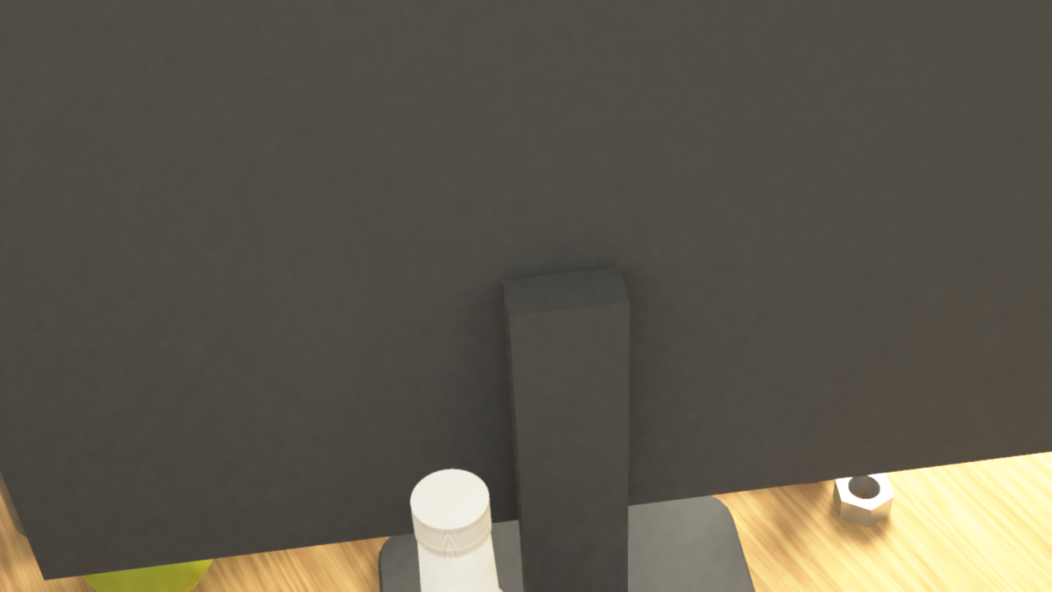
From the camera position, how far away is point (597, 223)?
69.8 centimetres

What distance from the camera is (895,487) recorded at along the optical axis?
0.973 meters

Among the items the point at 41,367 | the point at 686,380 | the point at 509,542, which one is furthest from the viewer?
the point at 509,542

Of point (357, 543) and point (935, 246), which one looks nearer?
point (935, 246)

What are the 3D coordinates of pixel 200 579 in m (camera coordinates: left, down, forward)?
(0.194, 0.168, 0.915)

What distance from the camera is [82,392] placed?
72.5 cm

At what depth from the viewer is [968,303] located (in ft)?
2.504

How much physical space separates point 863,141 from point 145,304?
33.1 cm

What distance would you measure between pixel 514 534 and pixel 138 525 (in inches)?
9.74

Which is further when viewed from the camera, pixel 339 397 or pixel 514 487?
pixel 514 487

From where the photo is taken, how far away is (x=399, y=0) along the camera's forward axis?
60.9cm

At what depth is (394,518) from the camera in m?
0.813

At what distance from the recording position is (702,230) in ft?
2.327

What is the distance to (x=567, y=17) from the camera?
24.59 inches

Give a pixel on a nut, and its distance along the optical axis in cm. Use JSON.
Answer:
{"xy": [863, 507], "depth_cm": 94.0}

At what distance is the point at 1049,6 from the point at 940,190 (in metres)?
0.100

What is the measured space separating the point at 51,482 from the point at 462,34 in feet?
1.049

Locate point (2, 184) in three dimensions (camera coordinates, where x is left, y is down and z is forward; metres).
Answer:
(0.219, -0.047, 0.642)
